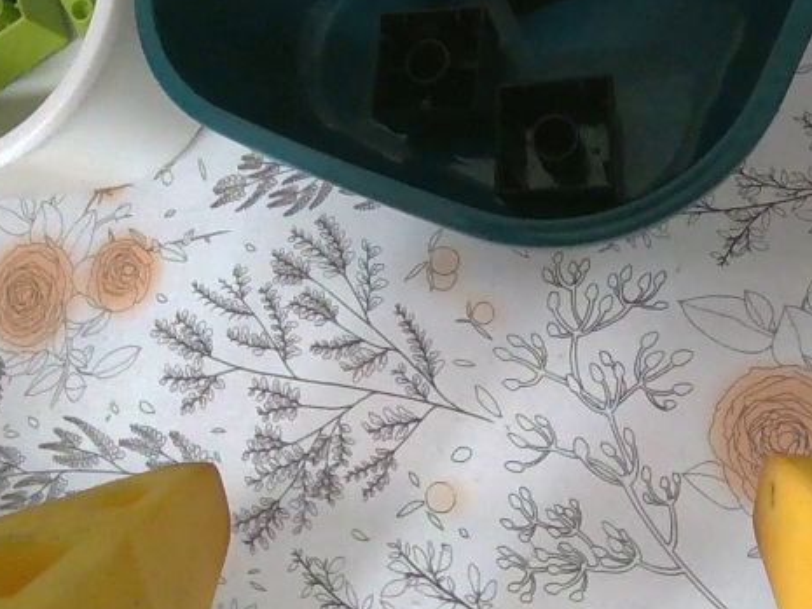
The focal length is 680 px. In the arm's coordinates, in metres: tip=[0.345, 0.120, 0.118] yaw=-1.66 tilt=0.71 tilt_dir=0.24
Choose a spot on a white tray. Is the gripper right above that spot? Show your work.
White tray: pixel (23, 142)
Where the gripper would land: (588, 442)
Error right in the image ≈ -0.135 m
Error up in the image ≈ 0.079 m
Image right, in the arm's axes = (cos(yaw), sin(yaw)) = (cos(-1.66), sin(-1.66)) = (-0.089, -0.996)
Image up, in the arm's axes = (-sin(yaw), cos(yaw)) = (0.996, -0.089)
Move = error right × image right + error up × image up = -0.135 × (-0.089, -0.996) + 0.079 × (0.996, -0.089) = (0.091, 0.127) m
Goal = tip + move = (0.345, 0.120) + (0.091, 0.127) = (0.436, 0.247) m
Distance to move = √(0.091² + 0.127²) = 0.156 m
Lined up (within 0.02 m)? 0.156 ≥ 0.02, so no
